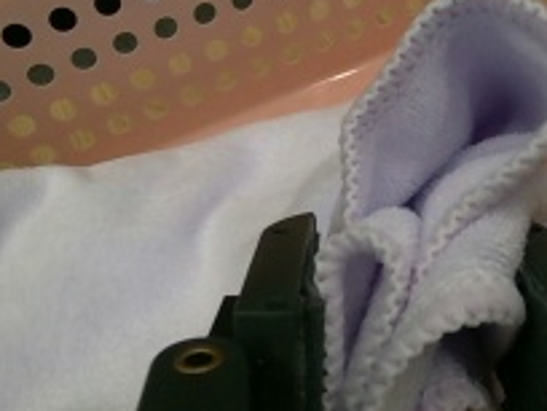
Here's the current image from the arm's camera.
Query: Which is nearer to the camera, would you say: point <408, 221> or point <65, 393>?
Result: Point <408, 221>.
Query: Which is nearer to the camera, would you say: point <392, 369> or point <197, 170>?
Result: Point <392, 369>.
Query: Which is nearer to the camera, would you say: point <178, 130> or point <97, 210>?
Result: Point <97, 210>.
